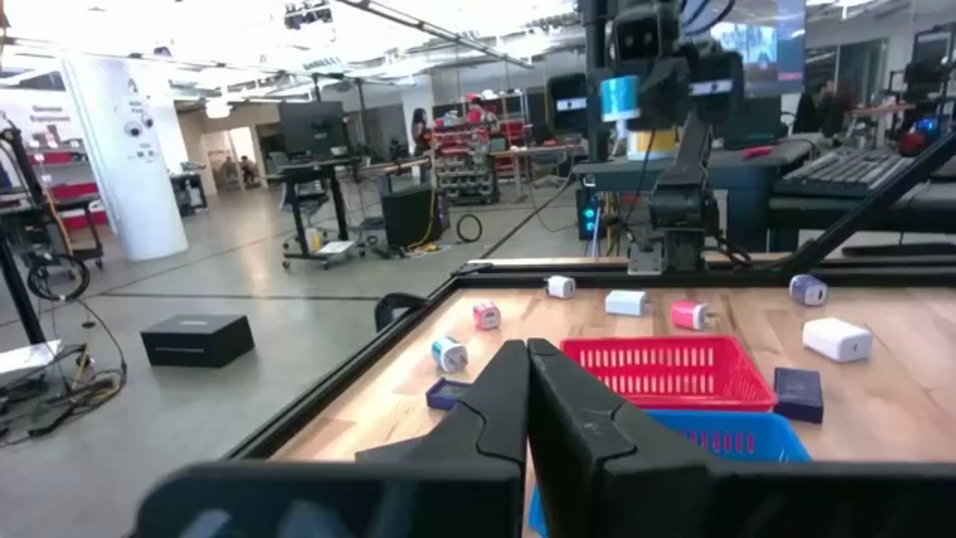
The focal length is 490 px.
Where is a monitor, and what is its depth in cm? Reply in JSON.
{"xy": [309, 120], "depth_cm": 373.8}
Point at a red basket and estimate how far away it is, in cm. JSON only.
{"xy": [672, 372], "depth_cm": 44.1}
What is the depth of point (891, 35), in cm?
390.6
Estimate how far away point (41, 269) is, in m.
2.987
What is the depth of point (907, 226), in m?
0.817
